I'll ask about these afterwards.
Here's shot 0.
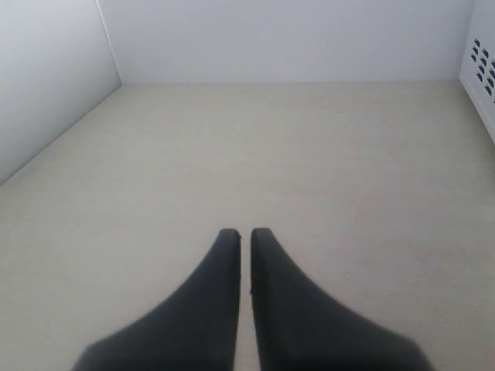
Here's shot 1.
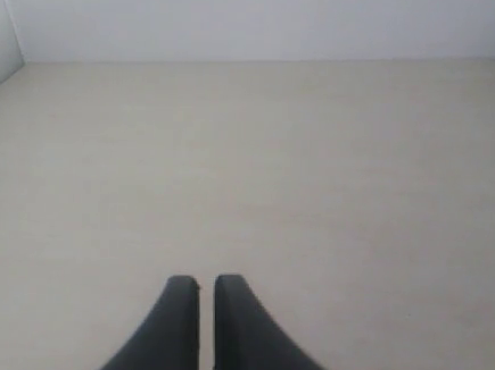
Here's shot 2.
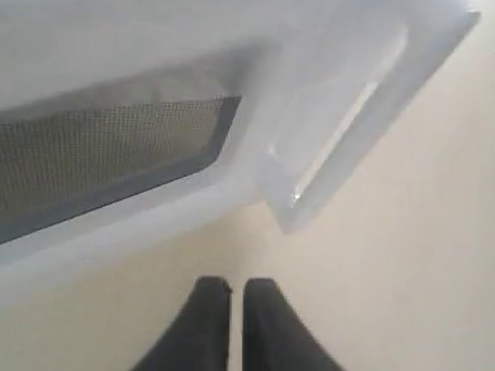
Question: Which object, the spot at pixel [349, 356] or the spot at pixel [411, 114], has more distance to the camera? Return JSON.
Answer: {"answer": "spot at pixel [411, 114]"}

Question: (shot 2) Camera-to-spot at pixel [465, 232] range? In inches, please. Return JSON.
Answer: {"answer_in": 16.8}

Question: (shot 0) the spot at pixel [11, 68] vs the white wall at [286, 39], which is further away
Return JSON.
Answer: {"answer": "white wall at [286, 39]"}

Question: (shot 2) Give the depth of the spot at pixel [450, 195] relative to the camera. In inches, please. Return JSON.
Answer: {"answer_in": 17.2}

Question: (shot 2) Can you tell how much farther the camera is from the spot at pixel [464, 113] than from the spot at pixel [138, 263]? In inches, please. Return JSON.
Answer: {"answer_in": 3.8}

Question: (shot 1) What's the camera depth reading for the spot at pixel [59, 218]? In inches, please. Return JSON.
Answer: {"answer_in": 18.0}

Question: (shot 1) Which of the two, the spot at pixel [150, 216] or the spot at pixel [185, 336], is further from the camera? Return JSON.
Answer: {"answer": "spot at pixel [150, 216]"}

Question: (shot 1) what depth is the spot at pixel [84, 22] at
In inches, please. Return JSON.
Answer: {"answer_in": 28.4}

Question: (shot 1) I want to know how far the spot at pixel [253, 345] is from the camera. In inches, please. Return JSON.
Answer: {"answer_in": 3.3}

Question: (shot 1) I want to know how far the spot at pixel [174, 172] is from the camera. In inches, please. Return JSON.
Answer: {"answer_in": 19.9}

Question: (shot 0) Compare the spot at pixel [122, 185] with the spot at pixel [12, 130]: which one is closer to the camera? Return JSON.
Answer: {"answer": "spot at pixel [122, 185]"}

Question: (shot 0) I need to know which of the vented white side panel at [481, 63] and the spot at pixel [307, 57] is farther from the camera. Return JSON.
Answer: {"answer": "spot at pixel [307, 57]"}

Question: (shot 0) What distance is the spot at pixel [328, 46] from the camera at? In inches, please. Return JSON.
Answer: {"answer_in": 25.3}

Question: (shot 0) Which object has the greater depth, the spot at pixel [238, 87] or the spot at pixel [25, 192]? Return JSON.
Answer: {"answer": "spot at pixel [238, 87]"}

